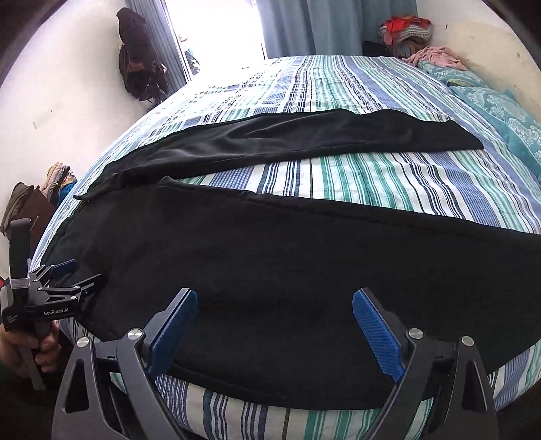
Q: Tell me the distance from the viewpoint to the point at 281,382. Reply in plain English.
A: Maybe 10.3 centimetres.
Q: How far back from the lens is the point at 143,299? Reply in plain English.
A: The depth is 15.2 centimetres.
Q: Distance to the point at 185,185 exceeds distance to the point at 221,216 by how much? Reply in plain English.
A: The point at 185,185 is 3.6 centimetres farther back.
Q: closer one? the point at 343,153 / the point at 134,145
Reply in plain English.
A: Should be the point at 343,153.
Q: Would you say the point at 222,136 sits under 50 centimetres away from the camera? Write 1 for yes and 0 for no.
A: 1
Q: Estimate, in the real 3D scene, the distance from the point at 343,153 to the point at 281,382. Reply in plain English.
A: approx 27.1 centimetres
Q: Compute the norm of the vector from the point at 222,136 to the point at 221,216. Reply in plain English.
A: Around 20.6 centimetres, point to point.
